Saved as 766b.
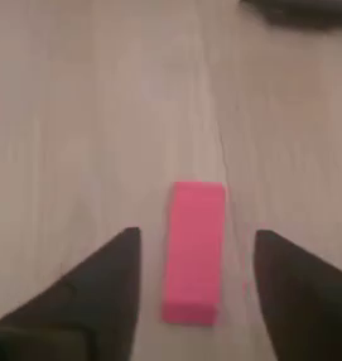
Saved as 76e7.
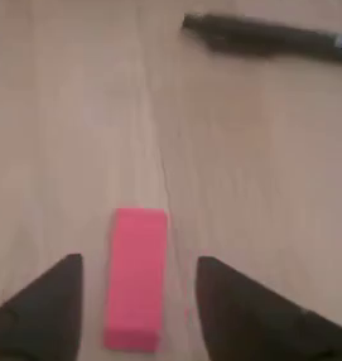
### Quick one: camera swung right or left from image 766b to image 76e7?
right

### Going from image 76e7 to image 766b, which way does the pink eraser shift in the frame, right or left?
right

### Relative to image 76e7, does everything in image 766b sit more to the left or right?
right

